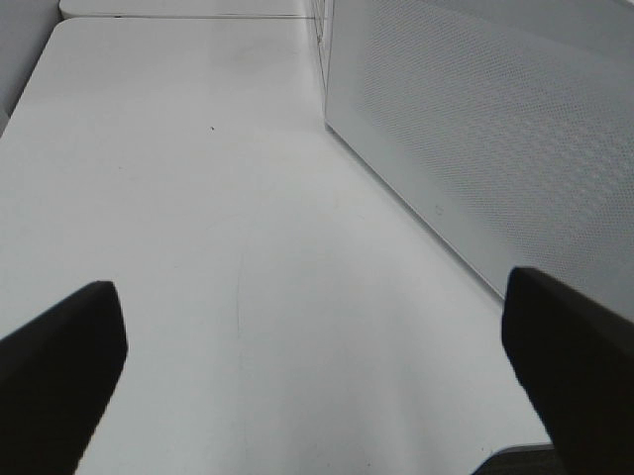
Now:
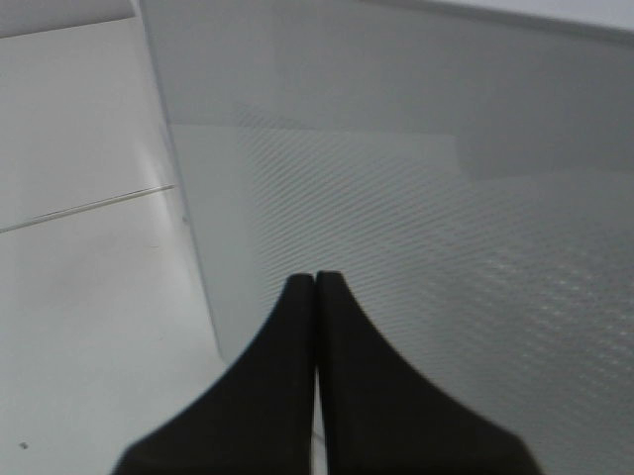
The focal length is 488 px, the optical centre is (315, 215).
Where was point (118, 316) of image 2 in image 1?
[267, 85]
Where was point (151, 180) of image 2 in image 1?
[300, 9]
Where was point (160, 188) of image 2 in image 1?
[305, 17]
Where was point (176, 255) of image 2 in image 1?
[308, 62]
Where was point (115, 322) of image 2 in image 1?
[265, 88]
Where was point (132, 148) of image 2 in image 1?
out of view
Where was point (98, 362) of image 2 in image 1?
[253, 105]
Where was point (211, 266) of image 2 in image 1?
[336, 51]
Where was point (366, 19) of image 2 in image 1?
out of view
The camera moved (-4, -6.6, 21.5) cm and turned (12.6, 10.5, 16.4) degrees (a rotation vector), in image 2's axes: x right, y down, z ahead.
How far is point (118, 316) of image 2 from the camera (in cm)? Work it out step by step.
Match in image 1: (267, 85)
Lens distortion: small
Corrected for the turn = (267, 85) rotated by (-12.6, -10.5, -16.4) degrees = (157, 223)
Parallax in y = 223 - 316 = -93 px
Pixels from centre = 223 - 215 = 8 px
Depth = (focal length · move down - pixels from centre · move ahead) / parallax = (488 · (-6.6) - 8 · 21.5) / (-93) = (-3220.8 - 172) / (-93) = -3392.8 / (-93) = 36.5 cm
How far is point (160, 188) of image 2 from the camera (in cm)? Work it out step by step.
Match in image 1: (305, 17)
Lens distortion: small
Corrected for the turn = (305, 17) rotated by (-12.6, -10.5, -16.4) degrees = (179, 151)
Parallax in y = 151 - 188 = -37 px
Pixels from centre = 151 - 215 = -64 px
Depth = (focal length · move down - pixels from centre · move ahead) / parallax = (488 · (-6.6) - (-64) · 21.5) / (-37) = (-3220.8 - (-1376)) / (-37) = -1844.8 / (-37) = 49.9 cm
